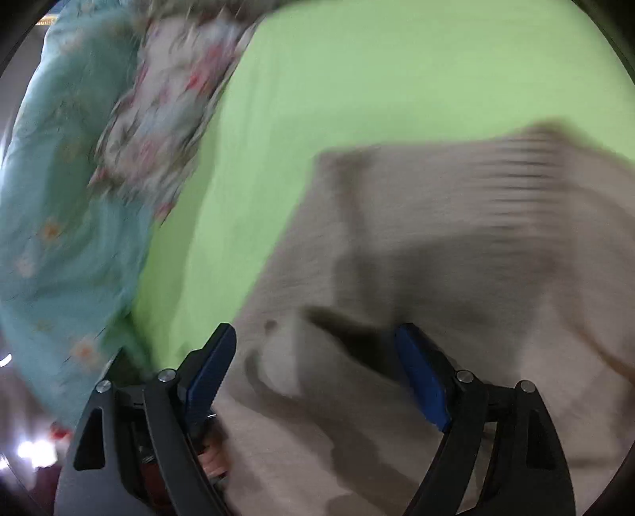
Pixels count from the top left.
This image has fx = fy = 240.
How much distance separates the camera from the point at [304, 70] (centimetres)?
Estimated at 15.3 centimetres.

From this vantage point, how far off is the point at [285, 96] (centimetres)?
Roughly 17.1 centimetres.

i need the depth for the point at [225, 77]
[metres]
Estimated at 0.270 metres.

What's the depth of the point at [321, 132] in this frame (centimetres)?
14.3 centimetres.

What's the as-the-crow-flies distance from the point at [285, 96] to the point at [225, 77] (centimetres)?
It's about 19.9 centimetres.

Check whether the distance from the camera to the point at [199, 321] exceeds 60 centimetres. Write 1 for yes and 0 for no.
0

